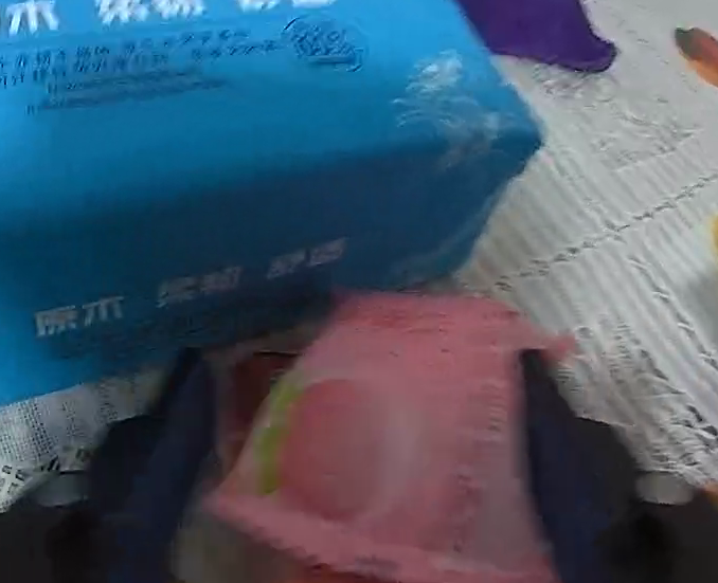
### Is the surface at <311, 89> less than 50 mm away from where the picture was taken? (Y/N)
N

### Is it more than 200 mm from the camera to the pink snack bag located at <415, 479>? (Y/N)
N

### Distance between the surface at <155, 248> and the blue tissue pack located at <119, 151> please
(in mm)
17 mm

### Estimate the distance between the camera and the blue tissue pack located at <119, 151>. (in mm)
94 mm

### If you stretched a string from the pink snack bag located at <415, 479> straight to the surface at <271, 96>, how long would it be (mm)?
69 mm

